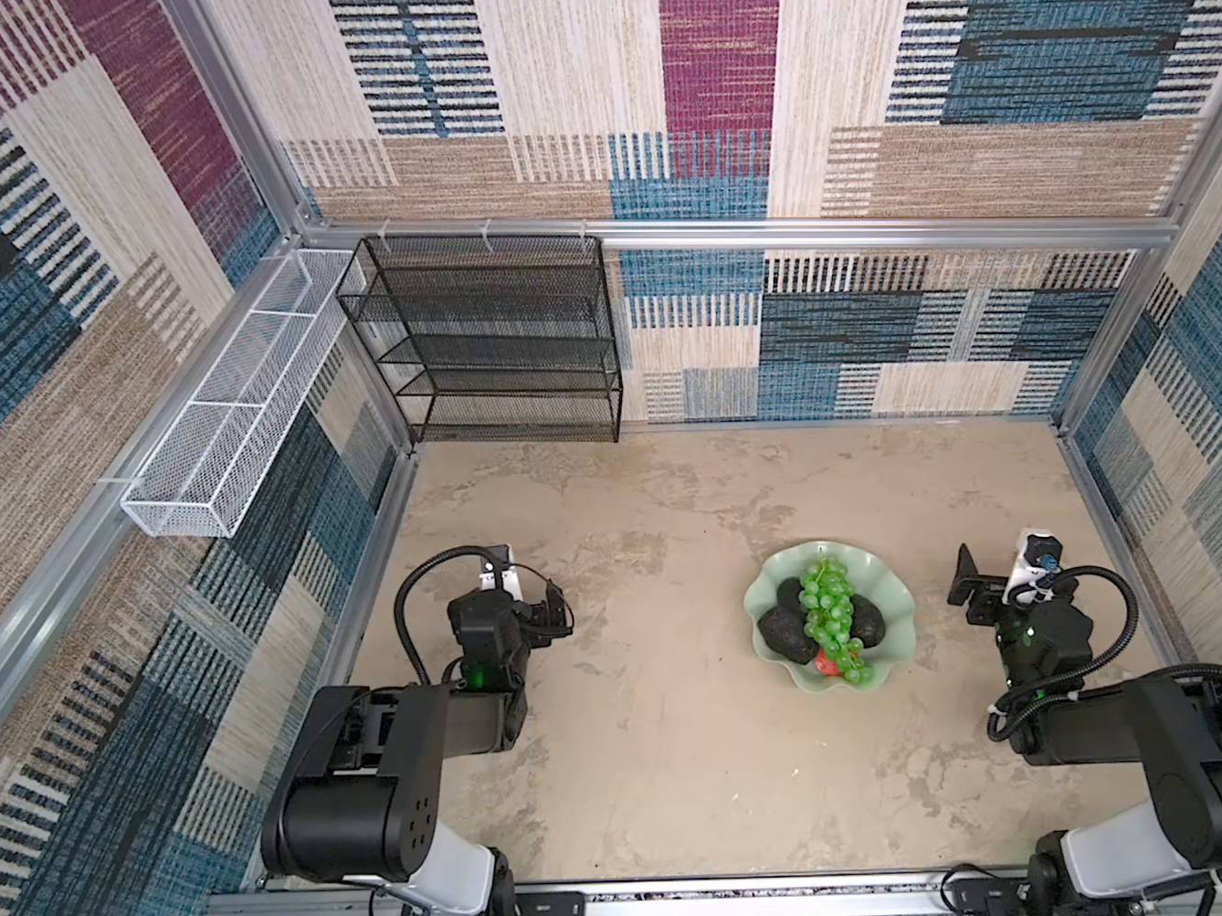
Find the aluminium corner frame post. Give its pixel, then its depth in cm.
(1115, 349), 112.5 cm
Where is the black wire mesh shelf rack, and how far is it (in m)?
(478, 338), 1.123 m
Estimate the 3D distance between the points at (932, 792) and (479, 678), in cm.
55.1
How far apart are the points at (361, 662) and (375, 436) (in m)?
0.41
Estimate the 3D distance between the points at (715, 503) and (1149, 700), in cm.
70.9
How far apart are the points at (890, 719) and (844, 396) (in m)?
0.58
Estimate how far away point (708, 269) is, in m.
1.04
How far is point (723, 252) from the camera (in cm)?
102.0
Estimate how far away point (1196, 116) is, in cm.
87.0
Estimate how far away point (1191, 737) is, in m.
0.48
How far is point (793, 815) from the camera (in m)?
0.83
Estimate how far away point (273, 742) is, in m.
0.89
